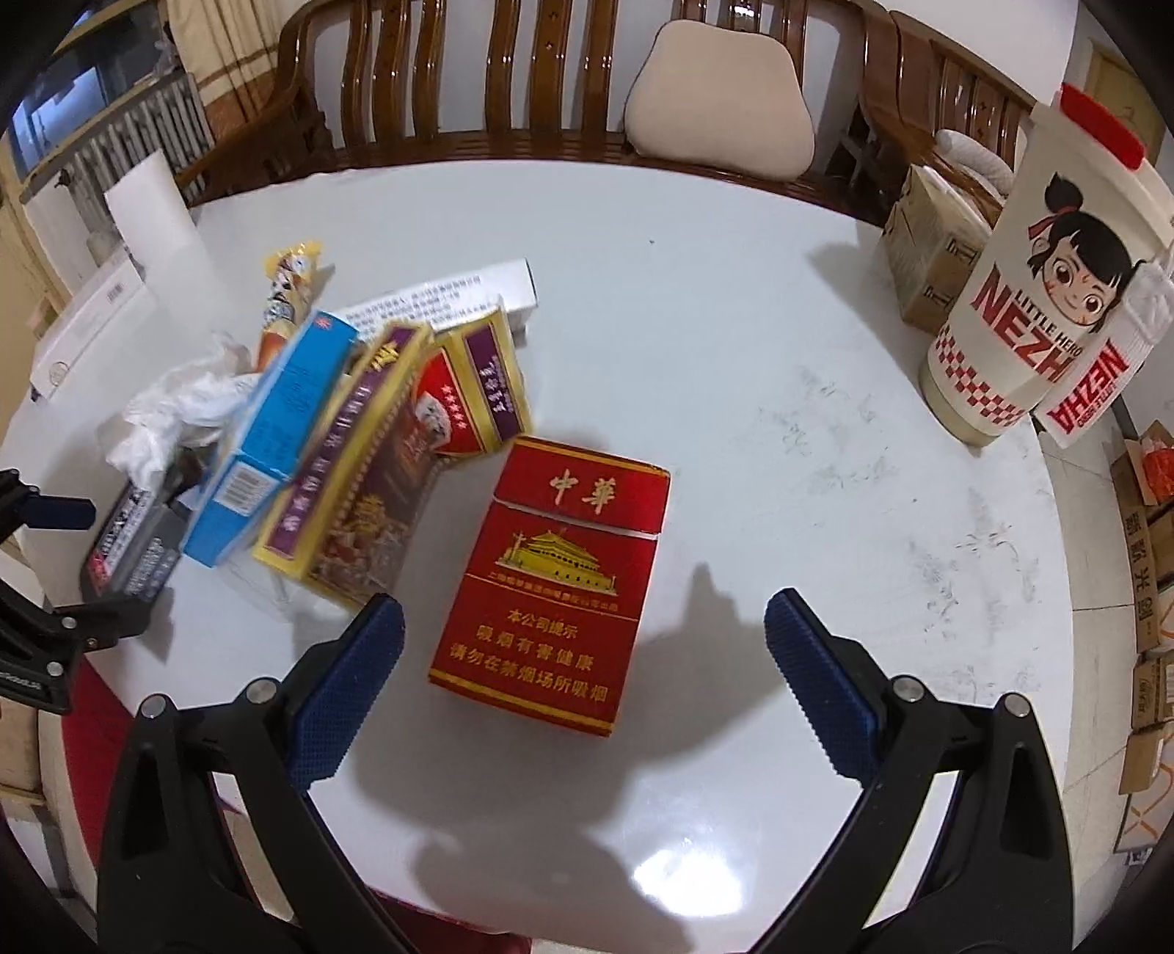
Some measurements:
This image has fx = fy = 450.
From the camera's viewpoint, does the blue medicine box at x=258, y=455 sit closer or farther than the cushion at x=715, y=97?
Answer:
Closer
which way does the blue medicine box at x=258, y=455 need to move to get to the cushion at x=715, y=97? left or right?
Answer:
Right
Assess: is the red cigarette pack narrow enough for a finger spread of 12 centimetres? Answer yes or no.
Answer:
Yes
